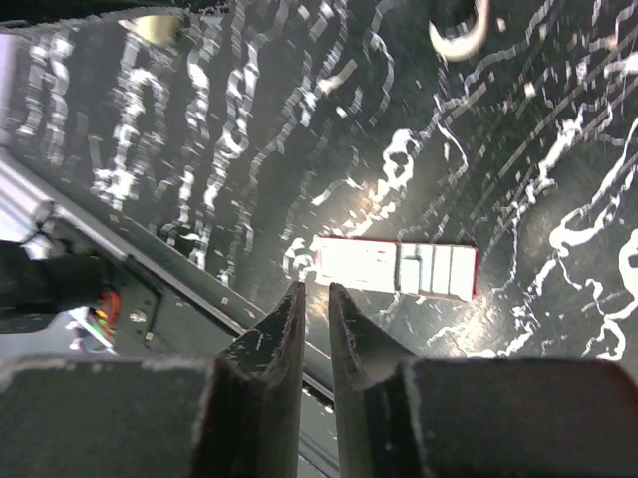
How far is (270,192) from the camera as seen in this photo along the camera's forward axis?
35.5 centimetres

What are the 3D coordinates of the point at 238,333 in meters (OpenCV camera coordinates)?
(-0.086, 0.092, 0.398)

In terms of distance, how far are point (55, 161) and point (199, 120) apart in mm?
247

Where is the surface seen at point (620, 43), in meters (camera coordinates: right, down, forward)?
(0.180, -0.121, 0.234)

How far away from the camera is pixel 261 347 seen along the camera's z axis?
3.36 inches

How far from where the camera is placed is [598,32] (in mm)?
238

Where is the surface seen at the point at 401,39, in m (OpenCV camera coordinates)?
(0.058, -0.153, 0.290)

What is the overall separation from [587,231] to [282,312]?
0.234 meters

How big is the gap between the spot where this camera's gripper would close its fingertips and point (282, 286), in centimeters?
21.6

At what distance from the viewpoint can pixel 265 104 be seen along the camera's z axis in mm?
347

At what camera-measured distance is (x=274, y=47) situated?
0.336 meters

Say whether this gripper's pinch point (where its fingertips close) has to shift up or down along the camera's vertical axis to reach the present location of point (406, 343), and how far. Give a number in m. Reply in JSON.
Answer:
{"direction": "down", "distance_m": 0.061}

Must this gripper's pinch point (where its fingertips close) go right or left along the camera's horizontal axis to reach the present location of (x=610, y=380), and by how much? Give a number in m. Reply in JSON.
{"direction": "right", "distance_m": 0.027}

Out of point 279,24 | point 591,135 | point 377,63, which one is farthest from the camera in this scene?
point 279,24

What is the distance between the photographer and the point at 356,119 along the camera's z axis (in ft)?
1.024

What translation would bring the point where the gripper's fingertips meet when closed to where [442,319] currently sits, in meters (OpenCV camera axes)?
(0.094, 0.039, 0.151)

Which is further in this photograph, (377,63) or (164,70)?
(164,70)

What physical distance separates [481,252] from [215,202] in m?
0.248

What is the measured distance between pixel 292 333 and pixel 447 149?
0.232 meters

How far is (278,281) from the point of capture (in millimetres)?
362

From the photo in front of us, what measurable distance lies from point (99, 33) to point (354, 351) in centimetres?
50.2

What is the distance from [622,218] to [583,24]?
0.124 metres

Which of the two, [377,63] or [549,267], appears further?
[377,63]

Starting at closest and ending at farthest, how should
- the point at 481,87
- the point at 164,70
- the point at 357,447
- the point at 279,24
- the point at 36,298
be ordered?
1. the point at 357,447
2. the point at 481,87
3. the point at 279,24
4. the point at 36,298
5. the point at 164,70

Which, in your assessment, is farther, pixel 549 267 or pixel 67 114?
pixel 67 114

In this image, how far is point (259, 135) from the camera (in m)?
0.354

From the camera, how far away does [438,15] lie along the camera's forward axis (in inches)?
10.88
